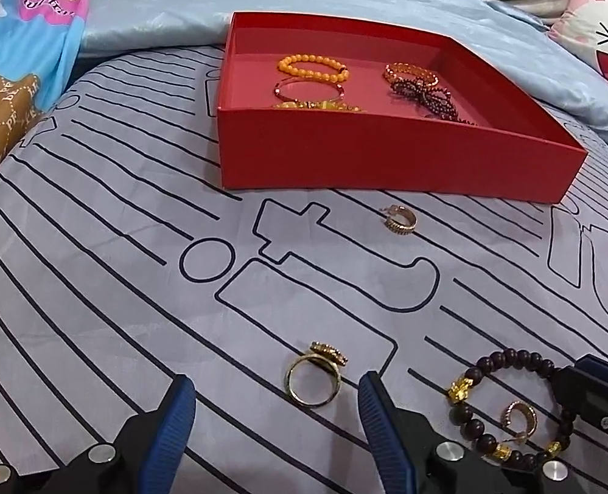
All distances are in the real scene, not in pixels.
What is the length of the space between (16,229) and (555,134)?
0.364m

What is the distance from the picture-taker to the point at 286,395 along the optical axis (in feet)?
0.423

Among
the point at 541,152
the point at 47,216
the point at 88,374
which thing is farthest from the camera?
the point at 541,152

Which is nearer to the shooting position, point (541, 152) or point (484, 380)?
point (484, 380)

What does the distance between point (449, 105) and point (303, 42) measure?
0.531 feet

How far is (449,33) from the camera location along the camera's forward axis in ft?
1.415

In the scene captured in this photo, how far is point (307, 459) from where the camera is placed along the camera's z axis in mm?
114

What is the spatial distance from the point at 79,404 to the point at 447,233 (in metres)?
0.195

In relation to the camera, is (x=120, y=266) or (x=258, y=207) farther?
(x=258, y=207)

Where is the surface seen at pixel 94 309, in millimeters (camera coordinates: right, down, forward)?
(-90, 25, 141)

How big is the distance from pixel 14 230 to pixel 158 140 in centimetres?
11.1

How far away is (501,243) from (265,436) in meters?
0.167

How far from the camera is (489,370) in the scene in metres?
0.141

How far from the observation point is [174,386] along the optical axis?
105 mm

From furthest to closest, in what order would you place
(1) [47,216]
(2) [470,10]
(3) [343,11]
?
1. (2) [470,10]
2. (3) [343,11]
3. (1) [47,216]

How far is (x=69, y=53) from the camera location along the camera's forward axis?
30.8cm

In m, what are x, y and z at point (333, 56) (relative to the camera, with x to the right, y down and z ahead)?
(0.034, -0.206, 0.366)

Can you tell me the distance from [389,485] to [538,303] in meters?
0.145

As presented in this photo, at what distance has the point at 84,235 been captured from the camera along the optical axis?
169 millimetres

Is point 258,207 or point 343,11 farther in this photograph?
point 343,11

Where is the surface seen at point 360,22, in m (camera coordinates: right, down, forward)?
(0.063, -0.238, 0.341)

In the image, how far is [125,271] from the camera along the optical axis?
157 mm

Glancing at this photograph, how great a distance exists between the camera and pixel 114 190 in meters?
0.193
